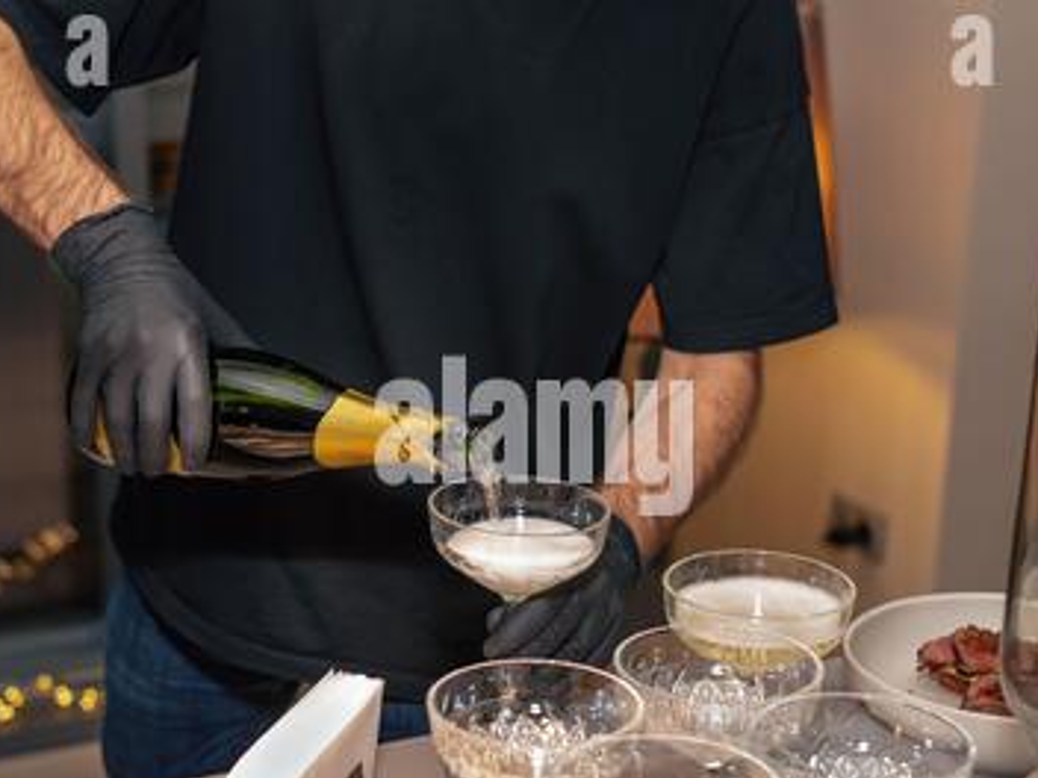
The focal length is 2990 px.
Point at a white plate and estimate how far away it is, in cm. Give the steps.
Position in the image: (897, 670)
Endpoints: (877, 608), (1033, 767)
Apparent size = √((1033 - 877)² + (767 - 608)²) = 223 px
Real size ≈ 13.1 cm
Depth = focal length · real size / apparent size = 2990 · 13.1 / 223 = 175.6 cm
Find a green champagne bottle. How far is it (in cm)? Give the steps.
Position in the image: (302, 425)
Endpoints: (98, 416), (467, 434)
Apparent size = √((467 - 98)² + (434 - 416)²) = 369 px
Real size ≈ 20.9 cm
Depth = focal length · real size / apparent size = 2990 · 20.9 / 369 = 169.4 cm
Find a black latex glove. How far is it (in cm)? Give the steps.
Position in the image: (143, 340)
Endpoints: (116, 210), (163, 470)
Apparent size = √((163 - 116)² + (470 - 210)²) = 264 px
Real size ≈ 14.6 cm
Depth = focal length · real size / apparent size = 2990 · 14.6 / 264 = 165.4 cm
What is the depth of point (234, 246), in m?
1.953
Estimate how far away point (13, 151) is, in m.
1.836
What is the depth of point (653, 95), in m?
1.954
